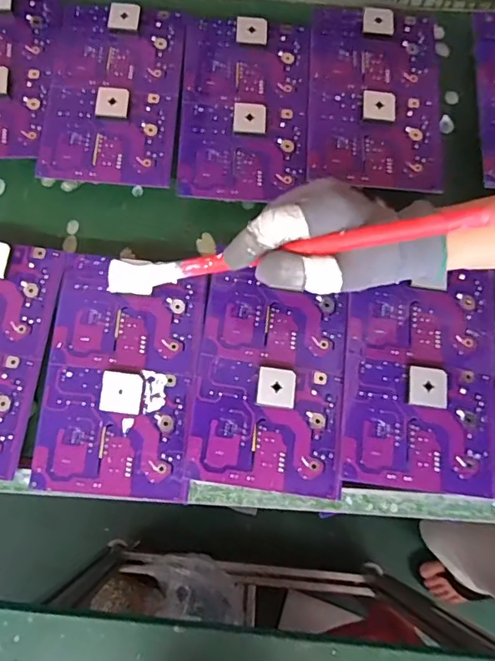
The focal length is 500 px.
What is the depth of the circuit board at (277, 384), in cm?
41.5
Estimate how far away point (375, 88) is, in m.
0.479
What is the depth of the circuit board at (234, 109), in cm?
48.3
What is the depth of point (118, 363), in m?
0.416
